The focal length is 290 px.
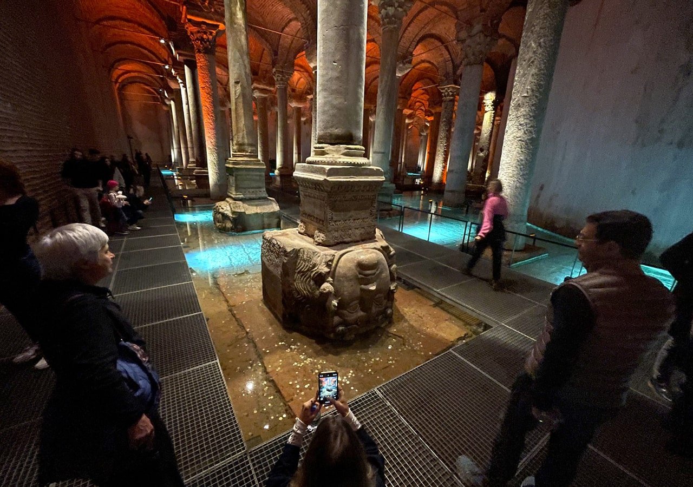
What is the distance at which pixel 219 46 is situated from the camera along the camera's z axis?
14992 millimetres

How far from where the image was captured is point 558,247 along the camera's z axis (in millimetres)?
6836

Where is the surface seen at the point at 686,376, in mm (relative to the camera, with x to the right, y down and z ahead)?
(2224, 872, 1867)

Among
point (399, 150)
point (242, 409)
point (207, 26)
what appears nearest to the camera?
point (242, 409)

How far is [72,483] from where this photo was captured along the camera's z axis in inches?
57.5

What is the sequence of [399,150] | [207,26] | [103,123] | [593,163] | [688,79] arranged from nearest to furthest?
[688,79]
[593,163]
[207,26]
[103,123]
[399,150]

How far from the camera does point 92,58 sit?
11.5m

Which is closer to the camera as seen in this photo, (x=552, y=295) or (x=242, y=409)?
(x=552, y=295)

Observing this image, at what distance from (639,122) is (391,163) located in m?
10.7

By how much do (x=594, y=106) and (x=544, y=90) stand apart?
10.7 feet

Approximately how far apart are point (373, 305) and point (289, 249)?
1.08 meters

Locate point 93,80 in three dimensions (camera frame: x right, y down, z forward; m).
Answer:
(-9.72, -6.28, 10.99)

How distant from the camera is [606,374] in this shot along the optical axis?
1207 mm

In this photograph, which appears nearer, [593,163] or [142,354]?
[142,354]

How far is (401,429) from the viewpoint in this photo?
190cm

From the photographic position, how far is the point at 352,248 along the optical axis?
10.1 feet

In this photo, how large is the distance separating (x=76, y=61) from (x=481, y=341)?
12.5 m

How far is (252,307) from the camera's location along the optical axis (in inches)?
145

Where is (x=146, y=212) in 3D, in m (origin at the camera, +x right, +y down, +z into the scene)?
(-5.26, -0.82, 7.54)

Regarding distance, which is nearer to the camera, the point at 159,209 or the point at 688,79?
the point at 688,79

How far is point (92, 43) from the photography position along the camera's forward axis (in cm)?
1211

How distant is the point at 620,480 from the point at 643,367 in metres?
1.50

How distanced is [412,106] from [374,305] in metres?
26.5
